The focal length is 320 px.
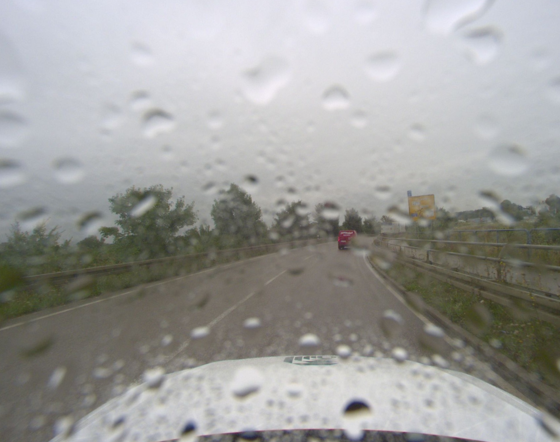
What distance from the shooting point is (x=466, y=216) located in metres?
43.6

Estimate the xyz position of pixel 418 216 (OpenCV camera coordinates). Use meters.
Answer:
(20.73, -0.74, 46.35)

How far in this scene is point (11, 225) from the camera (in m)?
14.9

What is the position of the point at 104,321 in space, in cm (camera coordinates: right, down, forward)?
(-315, 181, 605)

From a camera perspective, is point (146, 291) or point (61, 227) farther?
point (61, 227)

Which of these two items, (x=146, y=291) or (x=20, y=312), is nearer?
(x=20, y=312)

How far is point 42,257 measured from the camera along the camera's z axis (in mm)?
14574

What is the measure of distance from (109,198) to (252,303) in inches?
603

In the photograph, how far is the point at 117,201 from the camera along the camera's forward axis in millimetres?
18913

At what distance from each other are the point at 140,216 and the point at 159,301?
11.2m

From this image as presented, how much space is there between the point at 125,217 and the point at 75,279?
11.5 metres

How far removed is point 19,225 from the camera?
15.0 metres

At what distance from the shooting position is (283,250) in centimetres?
3165

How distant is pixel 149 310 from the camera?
6888 mm

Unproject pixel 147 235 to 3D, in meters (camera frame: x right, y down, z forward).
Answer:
(-6.76, 0.74, 17.20)

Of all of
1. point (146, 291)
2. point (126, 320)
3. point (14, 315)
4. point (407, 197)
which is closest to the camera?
point (126, 320)

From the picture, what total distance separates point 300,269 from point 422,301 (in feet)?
26.9

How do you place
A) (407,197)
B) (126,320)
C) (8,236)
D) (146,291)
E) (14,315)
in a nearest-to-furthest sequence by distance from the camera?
1. (126,320)
2. (14,315)
3. (146,291)
4. (8,236)
5. (407,197)

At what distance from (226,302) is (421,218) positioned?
44.8 m

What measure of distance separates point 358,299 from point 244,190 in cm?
2711

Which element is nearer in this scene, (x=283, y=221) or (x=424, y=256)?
(x=424, y=256)

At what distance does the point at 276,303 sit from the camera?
7097 mm

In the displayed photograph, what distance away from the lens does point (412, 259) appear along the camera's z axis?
10.8 metres
